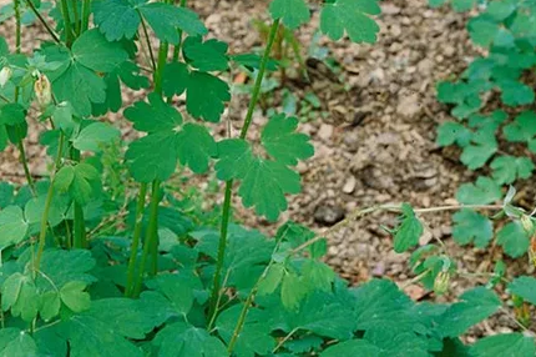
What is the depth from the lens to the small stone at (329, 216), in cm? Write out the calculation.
Edge pixels: (312, 214), (346, 214)
True span parallel to the image plane ~ 10.7 cm
Apparent span = 346 - 312 = 34 px
Focal length ~ 1230 px
Depth = focal length * true span / apparent span = 1230 * 10.7 / 34 = 387.1 cm
